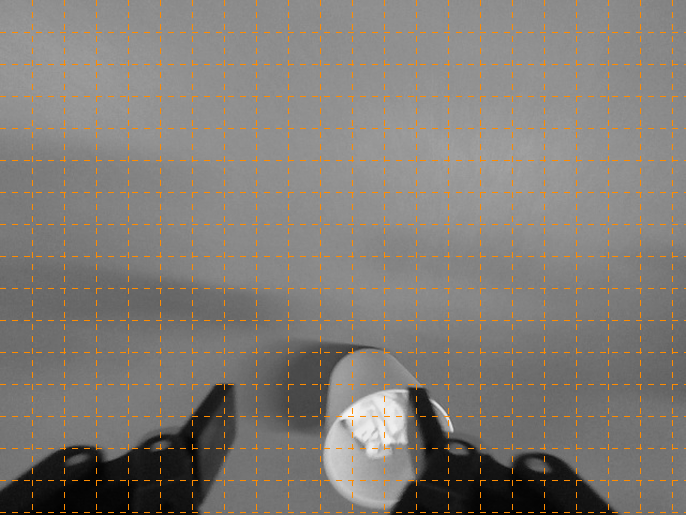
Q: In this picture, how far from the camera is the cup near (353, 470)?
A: About 9.5 inches
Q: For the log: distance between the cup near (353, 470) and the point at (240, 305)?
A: About 5.0 inches
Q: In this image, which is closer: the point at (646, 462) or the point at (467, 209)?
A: The point at (467, 209)
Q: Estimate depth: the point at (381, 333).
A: About 12.0 inches
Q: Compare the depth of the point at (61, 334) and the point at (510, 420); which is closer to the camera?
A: The point at (61, 334)
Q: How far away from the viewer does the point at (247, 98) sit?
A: About 10.1 inches
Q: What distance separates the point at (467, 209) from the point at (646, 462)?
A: About 11.6 inches
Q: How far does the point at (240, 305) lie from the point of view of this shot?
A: About 11.3 inches
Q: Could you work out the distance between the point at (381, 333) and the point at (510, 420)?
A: About 5.4 inches
